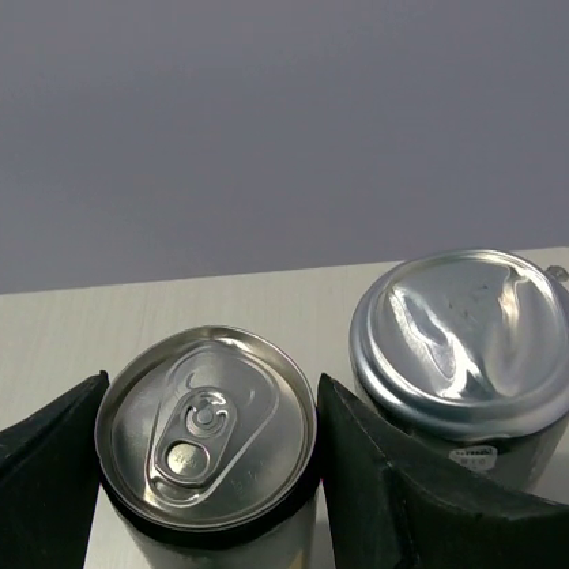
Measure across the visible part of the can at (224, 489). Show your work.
Actual size ≈ 4.8 cm
Opposite edges: (110, 496), (317, 484)
Apparent size = √((317 − 110)² + (496 − 484)²) = 207 px
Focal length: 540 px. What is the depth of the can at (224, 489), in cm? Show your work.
Depth = focal length × actual size / apparent size = 540 × 4.8 / 207 = 12.5 cm
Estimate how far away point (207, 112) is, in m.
0.416
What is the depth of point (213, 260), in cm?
56.0
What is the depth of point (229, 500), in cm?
11.7
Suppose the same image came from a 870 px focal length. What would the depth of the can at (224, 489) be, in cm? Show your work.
Depth = focal length × actual size / apparent size = 870 × 4.8 / 207 = 20.2 cm
